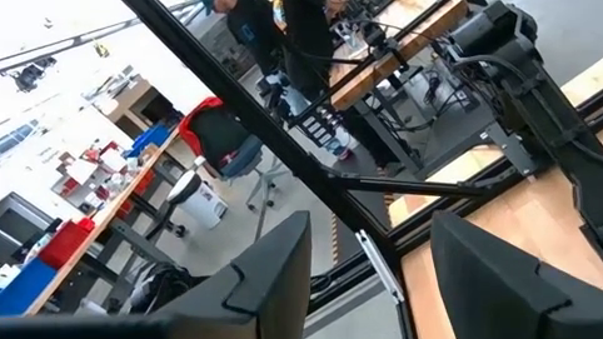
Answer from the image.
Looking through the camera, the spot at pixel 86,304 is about 144.0 in away.
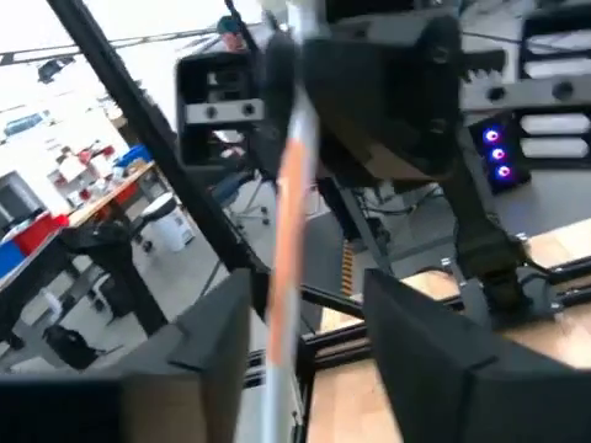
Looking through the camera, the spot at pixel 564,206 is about 82.7 in away.
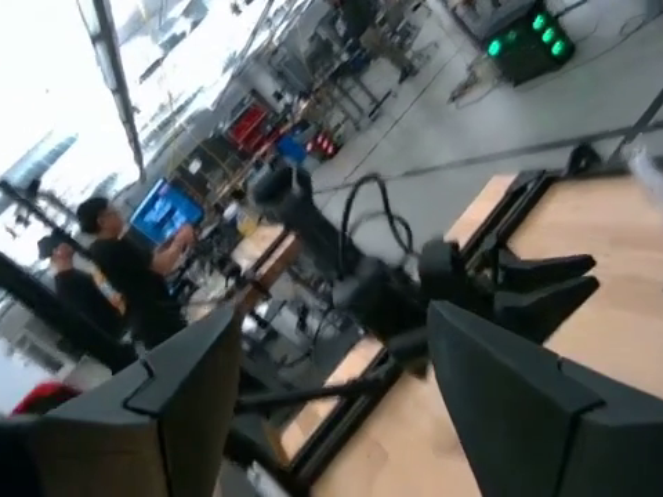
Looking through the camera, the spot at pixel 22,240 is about 158.6 in away.
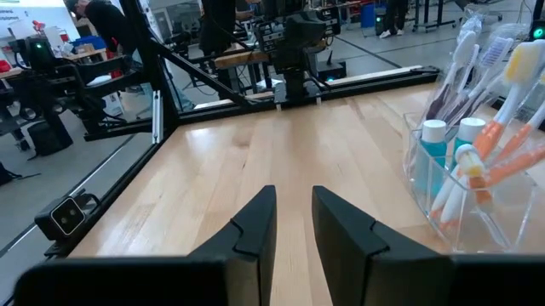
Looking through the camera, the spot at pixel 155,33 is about 27.5 in away.
